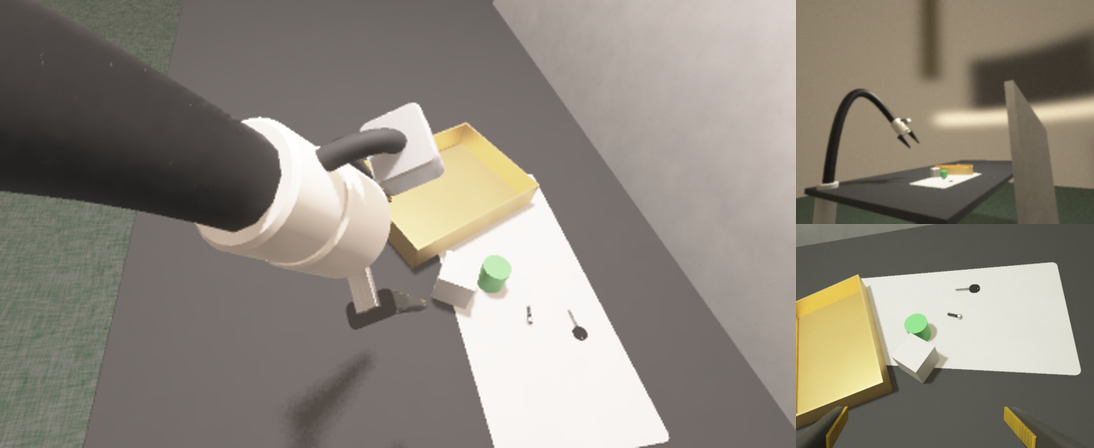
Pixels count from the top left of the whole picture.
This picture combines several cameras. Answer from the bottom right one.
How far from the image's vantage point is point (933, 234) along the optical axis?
1.787 ft

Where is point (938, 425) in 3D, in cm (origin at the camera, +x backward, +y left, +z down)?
(-31.8, 1.1, 13.0)

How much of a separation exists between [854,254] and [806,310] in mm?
203

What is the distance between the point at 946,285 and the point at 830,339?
26.5cm

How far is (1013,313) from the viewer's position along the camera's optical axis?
0.40 metres

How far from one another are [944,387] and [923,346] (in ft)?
0.24

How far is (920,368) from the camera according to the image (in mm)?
318

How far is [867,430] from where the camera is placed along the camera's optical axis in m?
0.32

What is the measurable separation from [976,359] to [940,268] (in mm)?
229

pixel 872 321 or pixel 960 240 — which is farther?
pixel 960 240

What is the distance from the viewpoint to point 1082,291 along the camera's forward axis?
403mm

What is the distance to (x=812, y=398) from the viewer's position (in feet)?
1.17

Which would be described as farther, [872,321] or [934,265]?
[934,265]

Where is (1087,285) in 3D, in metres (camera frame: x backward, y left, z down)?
(-0.408, -0.233, -0.084)

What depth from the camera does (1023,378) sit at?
0.34 meters

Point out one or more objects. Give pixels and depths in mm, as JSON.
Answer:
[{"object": "tray", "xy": [829, 354], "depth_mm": 399}, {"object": "block", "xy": [916, 357], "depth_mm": 321}, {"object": "key", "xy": [971, 288], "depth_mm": 433}, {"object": "cylinder", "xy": [918, 326], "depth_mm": 362}, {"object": "bolt", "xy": [955, 315], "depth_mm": 402}]

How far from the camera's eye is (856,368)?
1.233 ft
